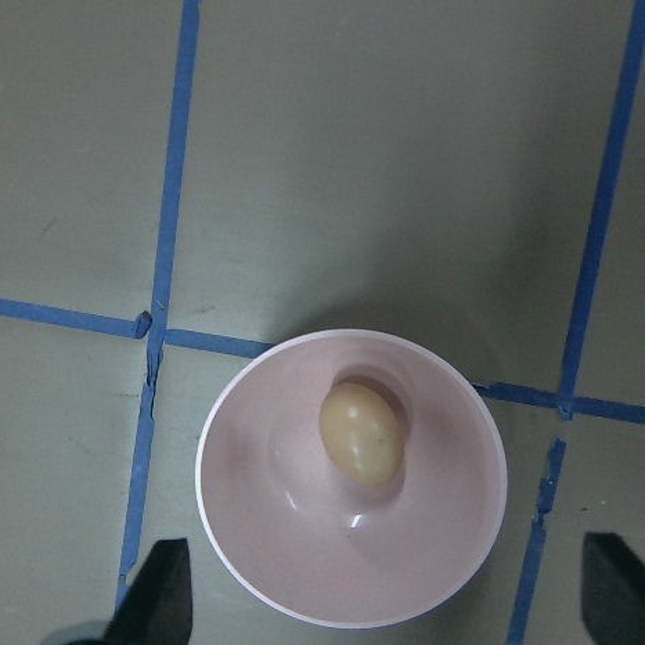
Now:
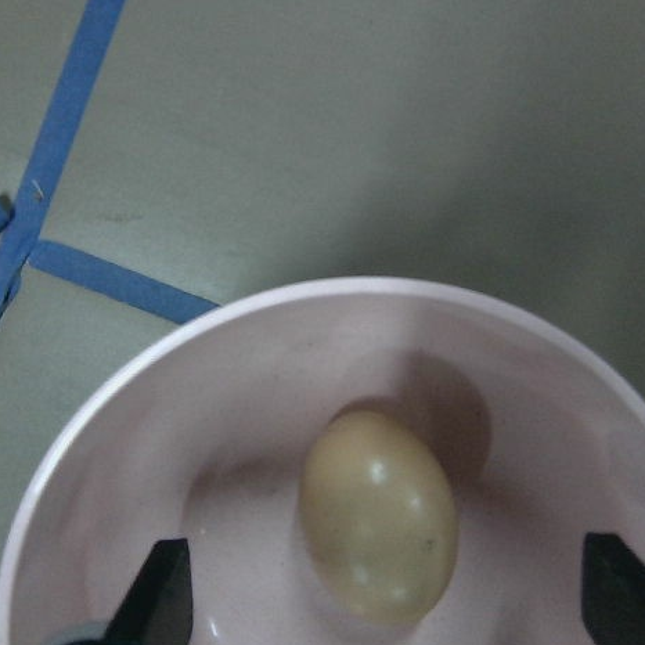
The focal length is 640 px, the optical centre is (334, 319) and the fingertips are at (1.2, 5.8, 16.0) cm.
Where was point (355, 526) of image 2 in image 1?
[348, 441]
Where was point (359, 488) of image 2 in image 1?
[346, 423]
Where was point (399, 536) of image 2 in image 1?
[369, 441]
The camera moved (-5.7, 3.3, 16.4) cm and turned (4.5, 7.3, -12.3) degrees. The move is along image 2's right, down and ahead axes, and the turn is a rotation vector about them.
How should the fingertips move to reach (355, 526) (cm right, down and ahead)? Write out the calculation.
In image 1: (348, 441)
Lens distortion: small
Without the rotation = (348, 441) rotated by (-4.5, -7.3, 12.3) degrees = (234, 486)
Parallax in x = 234 - 355 = -121 px
Pixels from centre = 234 - 334 = -100 px
Depth = (focal length * move right - pixels from centre * move ahead) / parallax = (640 * (-5.7) - (-100) * 16.4) / (-121) = (-3648 - (-1640)) / (-121) = -2008 / (-121) = 16.6 cm
Right of the camera = (x - centre x) * depth / focal length = (355 - 334) * 16.6 / 640 = 0.5 cm
Down from the camera = (y - centre y) * depth / focal length = (526 - 319) * 16.6 / 640 = 5.4 cm
Offset = (right, down, depth) - fingertips = (0.5, 5.4, 16.6) - (1.2, 5.8, 16.0) = (-0.7, -0.4, 0.6) cm
Between the fingers? maybe
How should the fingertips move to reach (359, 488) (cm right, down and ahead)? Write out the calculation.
In image 1: (346, 423)
Lens distortion: small
Without the rotation = (346, 423) rotated by (-4.5, -7.3, 12.3) degrees = (236, 467)
Parallax in x = 236 - 359 = -123 px
Pixels from centre = 236 - 334 = -98 px
Depth = (focal length * move right - pixels from centre * move ahead) / parallax = (640 * (-5.7) - (-98) * 16.4) / (-123) = (-3648 - (-1607.2)) / (-123) = -2040.8 / (-123) = 16.6 cm
Right of the camera = (x - centre x) * depth / focal length = (359 - 334) * 16.6 / 640 = 0.6 cm
Down from the camera = (y - centre y) * depth / focal length = (488 - 319) * 16.6 / 640 = 4.4 cm
Offset = (right, down, depth) - fingertips = (0.6, 4.4, 16.6) - (1.2, 5.8, 16.0) = (-0.6, -1.4, 0.6) cm
Between the fingers? maybe
